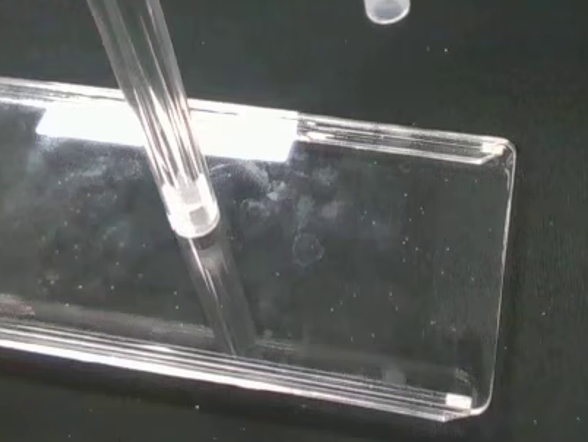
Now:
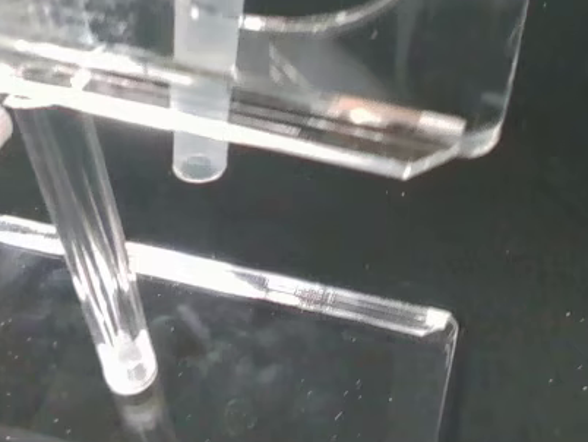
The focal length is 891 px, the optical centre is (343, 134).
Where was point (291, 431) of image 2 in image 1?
[359, 258]
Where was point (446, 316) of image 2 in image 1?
[503, 143]
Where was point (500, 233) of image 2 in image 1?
[549, 60]
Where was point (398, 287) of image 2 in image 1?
[450, 120]
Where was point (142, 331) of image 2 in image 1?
[201, 175]
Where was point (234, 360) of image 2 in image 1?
[295, 199]
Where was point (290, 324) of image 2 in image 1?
[346, 162]
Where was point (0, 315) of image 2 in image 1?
[56, 175]
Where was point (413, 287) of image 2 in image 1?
[465, 118]
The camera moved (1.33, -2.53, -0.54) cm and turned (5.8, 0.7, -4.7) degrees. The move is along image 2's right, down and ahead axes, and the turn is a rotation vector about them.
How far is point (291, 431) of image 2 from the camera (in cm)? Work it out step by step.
In image 1: (359, 258)
Lens distortion: small
With the camera's turn undone = (359, 258) rotated by (-5.8, -0.7, 4.7) degrees = (334, 352)
Parallax in y = 352 - 431 = -79 px
Pixels from centre = 352 - 134 = 218 px
Depth = (focal length * move down - pixels from centre * move ahead) / parallax = (891 * (-2.53) - 218 * (-0.54)) / (-79) = (-2254.23 - (-117.72)) / (-79) = -2136.51 / (-79) = 27.0 cm
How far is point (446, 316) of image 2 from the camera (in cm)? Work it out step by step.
In image 1: (503, 143)
Lens distortion: small
With the camera's turn undone = (503, 143) rotated by (-5.8, -0.7, 4.7) degrees = (488, 246)
Parallax in y = 246 - 316 = -70 px
Pixels from centre = 246 - 134 = 112 px
Depth = (focal length * move down - pixels from centre * move ahead) / parallax = (891 * (-2.53) - 112 * (-0.54)) / (-70) = (-2254.23 - (-60.48)) / (-70) = -2193.75 / (-70) = 31.3 cm
